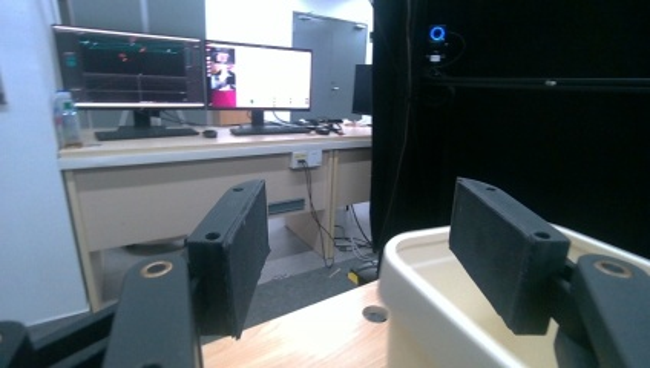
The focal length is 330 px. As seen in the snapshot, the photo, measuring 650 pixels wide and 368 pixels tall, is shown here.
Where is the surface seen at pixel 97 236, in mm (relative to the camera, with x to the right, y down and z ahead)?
(-909, 210, 1315)

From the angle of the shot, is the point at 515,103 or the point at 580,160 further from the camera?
the point at 515,103

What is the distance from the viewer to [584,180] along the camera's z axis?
1.060 metres

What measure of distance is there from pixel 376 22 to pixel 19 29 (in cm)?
122.1

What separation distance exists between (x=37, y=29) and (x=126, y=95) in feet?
1.487

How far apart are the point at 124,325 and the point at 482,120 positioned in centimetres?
151.0

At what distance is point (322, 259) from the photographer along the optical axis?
1.931 meters

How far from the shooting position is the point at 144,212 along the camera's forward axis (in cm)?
137.5

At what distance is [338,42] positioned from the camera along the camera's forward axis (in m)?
4.738

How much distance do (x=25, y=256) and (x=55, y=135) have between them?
0.447 meters

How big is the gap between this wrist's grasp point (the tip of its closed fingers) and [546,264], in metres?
0.058

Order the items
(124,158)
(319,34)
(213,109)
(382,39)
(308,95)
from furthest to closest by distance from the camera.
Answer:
(319,34), (308,95), (213,109), (382,39), (124,158)

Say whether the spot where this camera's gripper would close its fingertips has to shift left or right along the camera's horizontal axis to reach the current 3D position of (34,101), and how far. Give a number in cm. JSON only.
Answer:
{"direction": "left", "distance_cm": 96.4}

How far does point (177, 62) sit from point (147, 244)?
1.056 m

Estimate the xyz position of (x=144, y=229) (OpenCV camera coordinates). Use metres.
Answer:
(-0.761, 0.190, 1.395)

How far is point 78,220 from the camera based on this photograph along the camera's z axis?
1258mm

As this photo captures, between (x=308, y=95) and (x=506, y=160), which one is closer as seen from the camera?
(x=506, y=160)

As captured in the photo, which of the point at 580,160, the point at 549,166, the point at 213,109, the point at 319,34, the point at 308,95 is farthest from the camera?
the point at 319,34

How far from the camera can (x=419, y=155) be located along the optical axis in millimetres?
1604

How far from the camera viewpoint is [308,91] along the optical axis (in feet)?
6.354

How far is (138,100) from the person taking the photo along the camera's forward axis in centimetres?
156.7

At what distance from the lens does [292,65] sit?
6.070ft

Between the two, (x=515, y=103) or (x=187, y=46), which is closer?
(x=515, y=103)

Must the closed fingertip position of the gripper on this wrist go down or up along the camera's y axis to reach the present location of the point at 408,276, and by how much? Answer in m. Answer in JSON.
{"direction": "down", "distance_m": 0.048}

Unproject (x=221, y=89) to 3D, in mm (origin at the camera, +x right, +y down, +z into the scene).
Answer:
(-541, -490, 1727)

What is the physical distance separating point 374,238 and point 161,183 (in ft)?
3.459

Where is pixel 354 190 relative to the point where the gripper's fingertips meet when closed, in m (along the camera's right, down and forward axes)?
(0.155, 0.031, 1.779)
